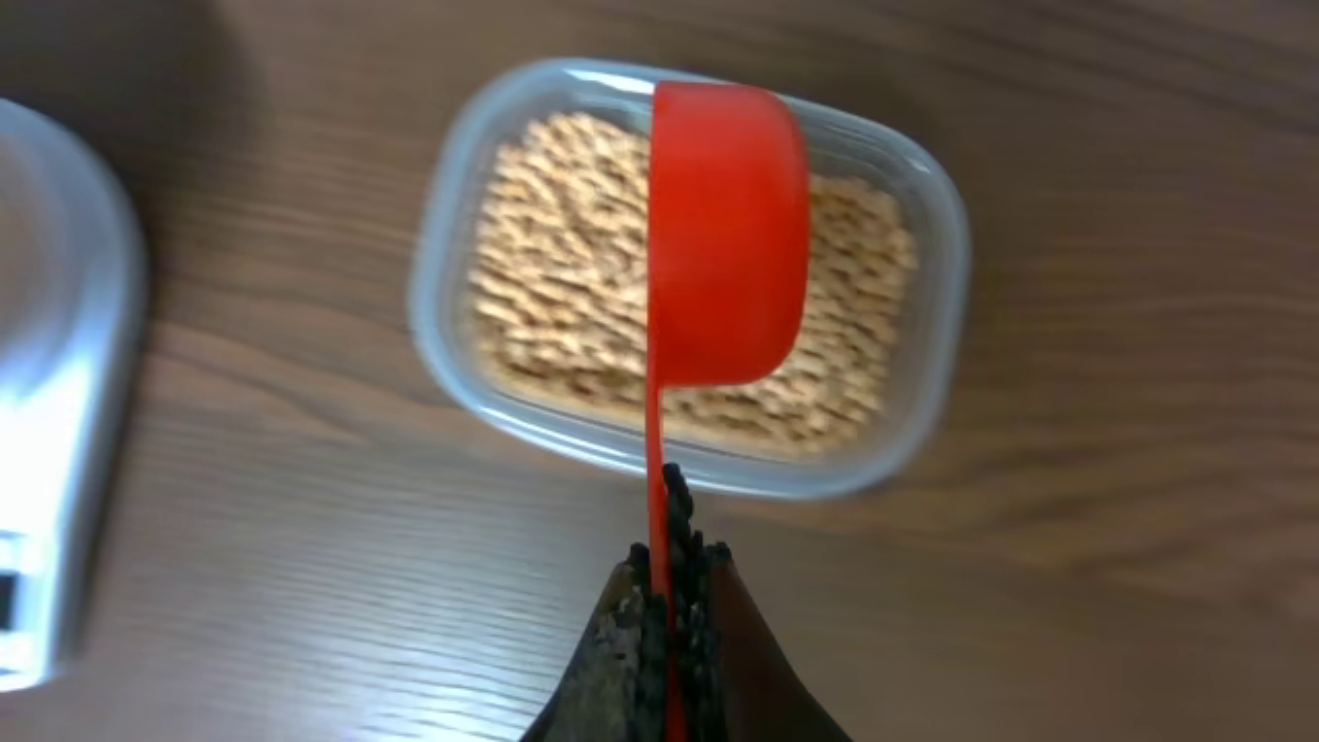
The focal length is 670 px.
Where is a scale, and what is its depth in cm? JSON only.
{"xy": [71, 244], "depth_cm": 24.2}
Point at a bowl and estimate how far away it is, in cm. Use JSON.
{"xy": [858, 147], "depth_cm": 20.5}
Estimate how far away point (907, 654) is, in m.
0.26
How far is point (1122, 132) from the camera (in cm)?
27.8
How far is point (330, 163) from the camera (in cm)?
27.6
